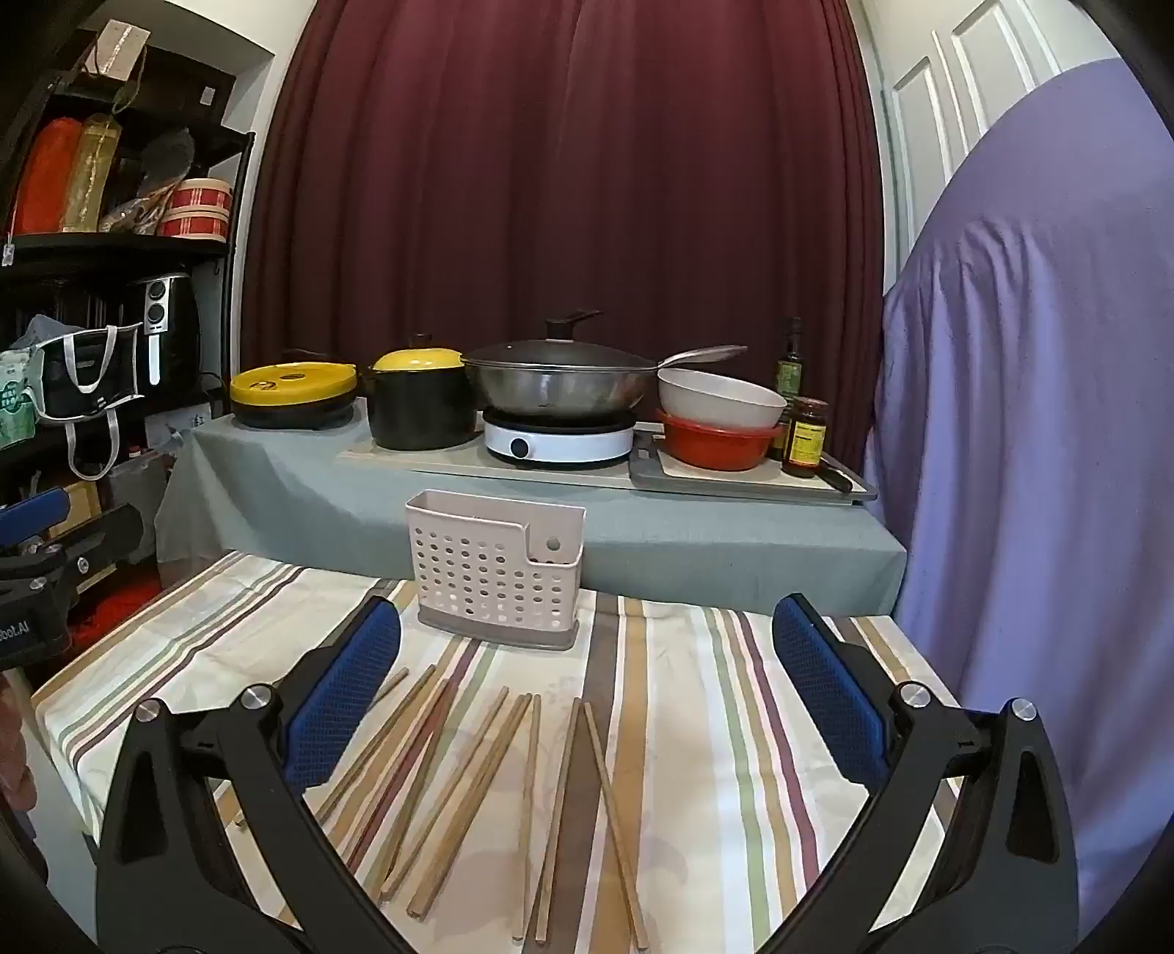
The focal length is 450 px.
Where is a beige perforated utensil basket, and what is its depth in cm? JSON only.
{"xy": [495, 564], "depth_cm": 43.6}
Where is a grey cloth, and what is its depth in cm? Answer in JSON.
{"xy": [279, 494], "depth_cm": 65.0}
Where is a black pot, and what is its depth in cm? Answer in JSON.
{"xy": [422, 405], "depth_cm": 72.7}
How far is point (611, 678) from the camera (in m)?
0.418
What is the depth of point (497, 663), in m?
0.430
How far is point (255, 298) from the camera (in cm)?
97.0
